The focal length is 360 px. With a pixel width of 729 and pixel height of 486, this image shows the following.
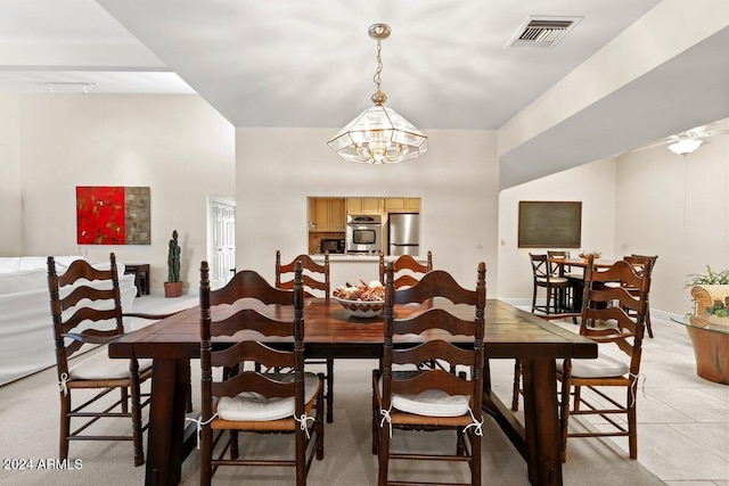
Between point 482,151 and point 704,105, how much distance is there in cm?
236

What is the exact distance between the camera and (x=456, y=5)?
2.19 metres

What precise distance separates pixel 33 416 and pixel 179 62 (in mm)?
2790

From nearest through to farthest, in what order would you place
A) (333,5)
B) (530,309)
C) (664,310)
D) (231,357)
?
(231,357), (333,5), (664,310), (530,309)

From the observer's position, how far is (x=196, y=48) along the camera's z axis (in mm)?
2695

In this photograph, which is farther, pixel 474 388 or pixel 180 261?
pixel 180 261

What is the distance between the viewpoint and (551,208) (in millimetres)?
6609

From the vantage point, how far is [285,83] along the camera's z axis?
132 inches

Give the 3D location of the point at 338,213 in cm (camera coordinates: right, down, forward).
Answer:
(-54, -62, 757)

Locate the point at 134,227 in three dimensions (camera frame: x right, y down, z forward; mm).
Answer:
(-4637, -322, 7289)

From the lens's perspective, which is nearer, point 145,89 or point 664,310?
point 664,310

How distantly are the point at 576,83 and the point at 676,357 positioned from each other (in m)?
3.06

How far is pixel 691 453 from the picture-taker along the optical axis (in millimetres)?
2115

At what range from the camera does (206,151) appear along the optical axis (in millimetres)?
7262

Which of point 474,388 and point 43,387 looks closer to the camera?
point 474,388

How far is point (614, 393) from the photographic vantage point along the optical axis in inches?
116

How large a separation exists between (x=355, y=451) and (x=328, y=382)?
18.4 inches

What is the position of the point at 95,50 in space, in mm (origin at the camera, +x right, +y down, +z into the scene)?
(-2803, -2003, 3754)

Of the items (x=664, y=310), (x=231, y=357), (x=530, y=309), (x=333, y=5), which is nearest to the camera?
(x=231, y=357)

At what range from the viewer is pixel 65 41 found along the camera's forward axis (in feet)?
12.3

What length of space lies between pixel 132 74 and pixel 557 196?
778cm

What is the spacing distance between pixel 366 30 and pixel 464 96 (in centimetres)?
152

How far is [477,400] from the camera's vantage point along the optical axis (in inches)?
63.4
